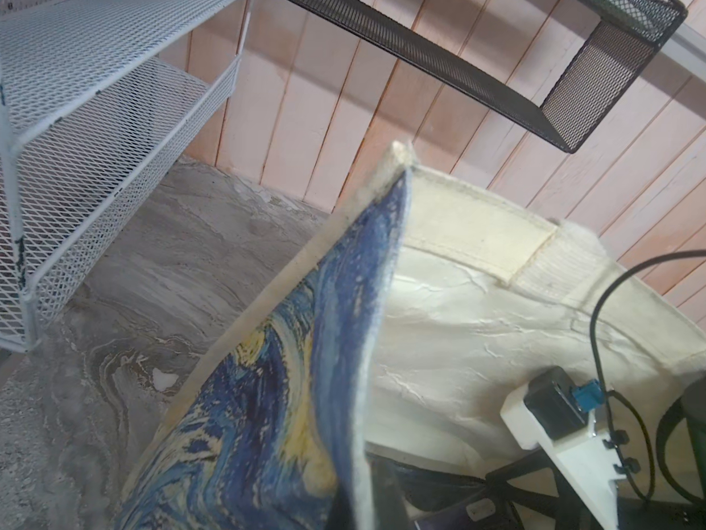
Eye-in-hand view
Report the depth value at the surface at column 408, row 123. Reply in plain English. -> The surface at column 408, row 123 sits 51 cm from the camera.
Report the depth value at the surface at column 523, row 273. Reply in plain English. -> The surface at column 523, row 273 sits 18 cm from the camera.
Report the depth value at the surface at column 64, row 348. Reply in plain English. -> The surface at column 64, row 348 sits 32 cm from the camera.
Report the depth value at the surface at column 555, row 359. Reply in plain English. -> The surface at column 555, row 359 sits 22 cm from the camera.
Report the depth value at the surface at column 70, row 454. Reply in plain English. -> The surface at column 70, row 454 sits 28 cm from the camera.
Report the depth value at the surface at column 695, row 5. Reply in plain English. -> The surface at column 695, row 5 sits 42 cm from the camera.
